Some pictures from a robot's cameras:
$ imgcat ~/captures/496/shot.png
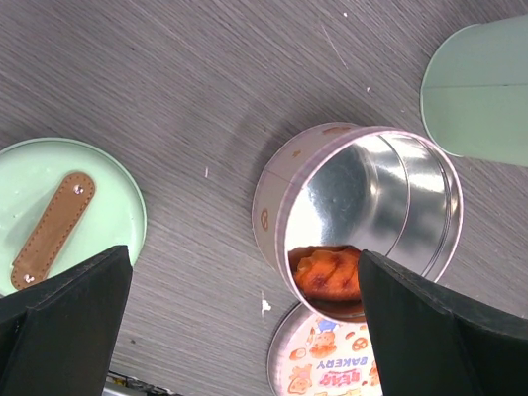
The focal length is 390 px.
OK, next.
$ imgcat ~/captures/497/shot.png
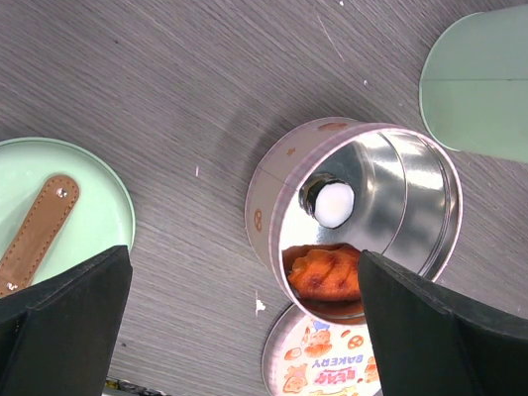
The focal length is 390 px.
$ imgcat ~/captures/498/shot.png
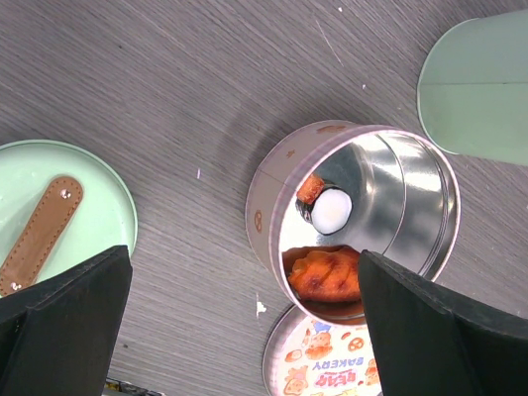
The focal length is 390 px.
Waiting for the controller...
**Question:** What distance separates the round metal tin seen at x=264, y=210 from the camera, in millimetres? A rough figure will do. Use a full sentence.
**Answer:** The scene depth at the round metal tin seen at x=264, y=210 is 248 millimeters.

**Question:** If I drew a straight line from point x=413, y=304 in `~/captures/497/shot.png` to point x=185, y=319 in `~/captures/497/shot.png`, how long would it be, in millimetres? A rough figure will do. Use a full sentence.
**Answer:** Between point x=413, y=304 in `~/captures/497/shot.png` and point x=185, y=319 in `~/captures/497/shot.png`, the distance is 223 millimeters.

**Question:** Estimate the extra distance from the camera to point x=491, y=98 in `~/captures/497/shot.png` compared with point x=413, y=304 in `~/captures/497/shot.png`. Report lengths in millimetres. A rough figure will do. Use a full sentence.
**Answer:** Along the optical axis, point x=491, y=98 in `~/captures/497/shot.png` is offset behind point x=413, y=304 in `~/captures/497/shot.png` by 150 millimeters.

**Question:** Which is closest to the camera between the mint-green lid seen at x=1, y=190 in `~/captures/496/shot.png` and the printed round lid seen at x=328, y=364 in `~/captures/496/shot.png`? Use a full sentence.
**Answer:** For the mint-green lid seen at x=1, y=190 in `~/captures/496/shot.png` versus the printed round lid seen at x=328, y=364 in `~/captures/496/shot.png`, closer to the camera is the mint-green lid.

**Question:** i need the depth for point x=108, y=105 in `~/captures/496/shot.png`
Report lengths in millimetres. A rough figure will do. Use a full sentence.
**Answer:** The distance between the lens and point x=108, y=105 in `~/captures/496/shot.png` is 244 millimeters.

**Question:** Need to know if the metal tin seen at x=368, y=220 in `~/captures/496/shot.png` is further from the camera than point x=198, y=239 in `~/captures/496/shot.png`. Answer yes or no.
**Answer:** Yes

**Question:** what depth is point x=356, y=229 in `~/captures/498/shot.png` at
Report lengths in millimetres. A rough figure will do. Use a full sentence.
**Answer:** From where the picture was taken, point x=356, y=229 in `~/captures/498/shot.png` is about 323 millimeters away.

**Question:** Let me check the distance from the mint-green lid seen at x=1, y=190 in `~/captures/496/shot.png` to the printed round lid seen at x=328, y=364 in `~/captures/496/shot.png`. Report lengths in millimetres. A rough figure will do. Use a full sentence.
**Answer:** The direct distance between the mint-green lid seen at x=1, y=190 in `~/captures/496/shot.png` and the printed round lid seen at x=328, y=364 in `~/captures/496/shot.png` works out to 280 millimeters.

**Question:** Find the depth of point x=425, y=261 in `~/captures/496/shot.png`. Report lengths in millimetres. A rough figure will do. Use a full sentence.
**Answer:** In camera coordinates, point x=425, y=261 in `~/captures/496/shot.png` has a depth of 292 millimeters.

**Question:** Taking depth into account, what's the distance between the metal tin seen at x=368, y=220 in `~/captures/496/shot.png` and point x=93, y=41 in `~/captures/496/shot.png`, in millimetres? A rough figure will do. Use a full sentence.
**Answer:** The straight-line distance between the metal tin seen at x=368, y=220 in `~/captures/496/shot.png` and point x=93, y=41 in `~/captures/496/shot.png` is 242 millimeters.

